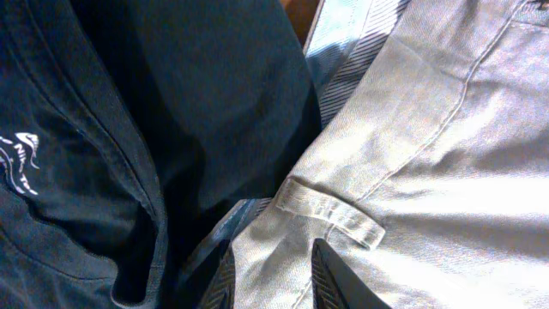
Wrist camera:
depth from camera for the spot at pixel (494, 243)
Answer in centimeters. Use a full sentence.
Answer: From where the picture was taken, the spot at pixel (494, 243) is about 13.1 cm away.
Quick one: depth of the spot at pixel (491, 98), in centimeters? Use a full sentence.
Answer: Measured from the camera, the spot at pixel (491, 98) is 11.9 cm away.
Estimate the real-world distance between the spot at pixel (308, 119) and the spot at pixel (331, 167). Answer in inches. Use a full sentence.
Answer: The 3D distance between the spot at pixel (308, 119) and the spot at pixel (331, 167) comes to 1.0 in.
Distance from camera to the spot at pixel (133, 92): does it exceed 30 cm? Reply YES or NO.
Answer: NO
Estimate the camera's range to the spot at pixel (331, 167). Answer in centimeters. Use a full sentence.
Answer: In this image, the depth of the spot at pixel (331, 167) is roughly 12.9 cm.
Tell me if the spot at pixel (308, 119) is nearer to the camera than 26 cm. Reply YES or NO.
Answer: YES
